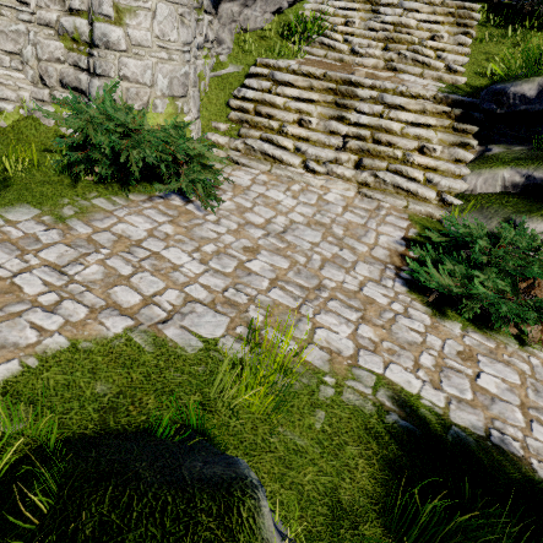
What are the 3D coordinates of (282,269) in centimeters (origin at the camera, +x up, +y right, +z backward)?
(2, 11, -502)

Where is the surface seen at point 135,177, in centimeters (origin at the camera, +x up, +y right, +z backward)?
(137, -200, -558)

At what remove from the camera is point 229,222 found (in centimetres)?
571

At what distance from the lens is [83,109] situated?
4.96m

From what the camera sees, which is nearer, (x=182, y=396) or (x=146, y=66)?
(x=182, y=396)

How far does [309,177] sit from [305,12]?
20.9 feet

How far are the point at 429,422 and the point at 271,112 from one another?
21.9 feet

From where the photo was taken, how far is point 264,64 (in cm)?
913

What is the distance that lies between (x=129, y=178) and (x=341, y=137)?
4342mm

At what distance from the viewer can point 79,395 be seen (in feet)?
9.02

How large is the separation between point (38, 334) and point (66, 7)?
593 centimetres

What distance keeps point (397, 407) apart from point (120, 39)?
20.6 feet

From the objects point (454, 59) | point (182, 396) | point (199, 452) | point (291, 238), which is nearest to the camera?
point (199, 452)

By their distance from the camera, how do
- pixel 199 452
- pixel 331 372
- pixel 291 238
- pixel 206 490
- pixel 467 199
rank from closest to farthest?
pixel 206 490 → pixel 199 452 → pixel 331 372 → pixel 291 238 → pixel 467 199

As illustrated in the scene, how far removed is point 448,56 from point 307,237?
7151mm

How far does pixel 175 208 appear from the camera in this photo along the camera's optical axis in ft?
18.4

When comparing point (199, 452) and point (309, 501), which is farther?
point (309, 501)

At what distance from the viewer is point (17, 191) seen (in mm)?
4817

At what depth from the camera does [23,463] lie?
2146 mm

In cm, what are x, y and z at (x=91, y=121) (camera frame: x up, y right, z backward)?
(197, -239, -503)

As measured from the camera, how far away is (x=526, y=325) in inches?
201

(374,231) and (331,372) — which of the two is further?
(374,231)

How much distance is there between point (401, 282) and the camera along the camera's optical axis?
18.3 ft
